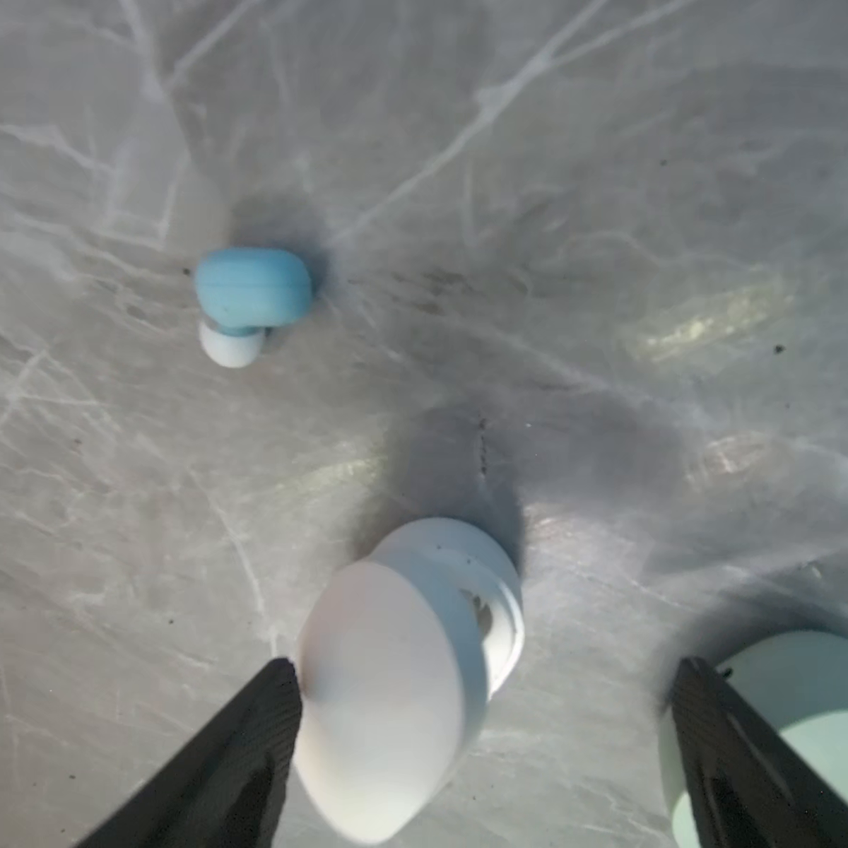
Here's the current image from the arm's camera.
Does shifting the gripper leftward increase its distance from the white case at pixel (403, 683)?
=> No.
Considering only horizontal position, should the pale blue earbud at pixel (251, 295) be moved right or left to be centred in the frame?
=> Right.
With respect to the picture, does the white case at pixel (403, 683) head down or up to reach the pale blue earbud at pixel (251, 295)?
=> Up.
